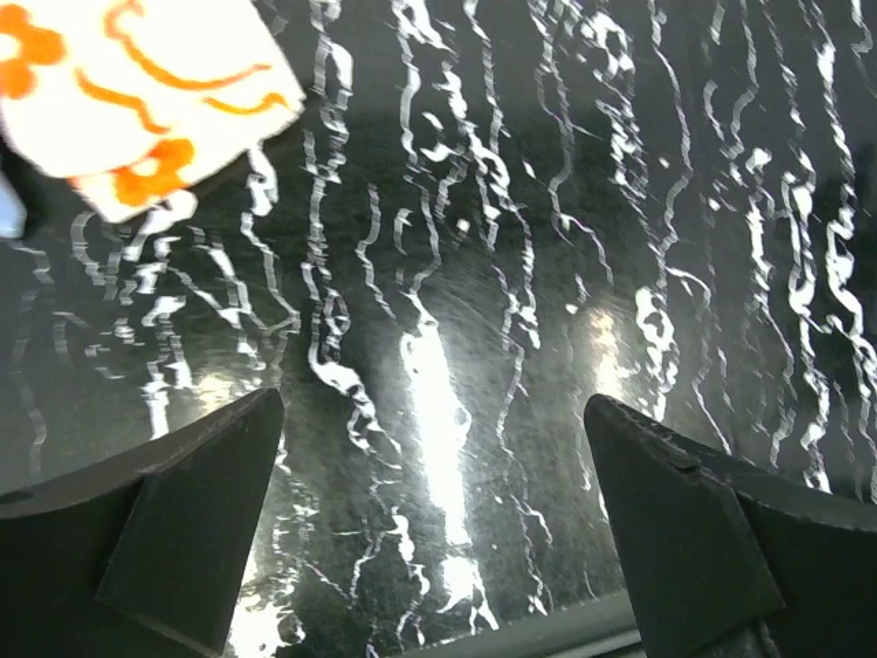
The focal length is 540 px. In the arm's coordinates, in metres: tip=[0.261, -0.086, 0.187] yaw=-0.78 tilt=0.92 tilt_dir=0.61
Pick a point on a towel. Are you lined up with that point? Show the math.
Towel: at (132, 99)
Going straight down, the gripper lands at: (365, 375)
Offset right in the image ≈ -0.114 m
Offset up in the image ≈ 0.126 m
Image right, in the arm's axes = (cos(yaw), sin(yaw)) = (cos(-0.78), sin(-0.78)) = (0.711, -0.703)
Image up, in the arm's axes = (-sin(yaw), cos(yaw)) = (0.703, 0.711)
Move = offset right × image right + offset up × image up = -0.114 × (0.711, -0.703) + 0.126 × (0.703, 0.711) = (0.008, 0.170) m
Goal = tip + move = (0.261, -0.086) + (0.008, 0.170) = (0.269, 0.084) m
Distance to move = √(0.008² + 0.170²) = 0.170 m
Lined up (within 0.02 m)? 0.170 ≥ 0.02, so no
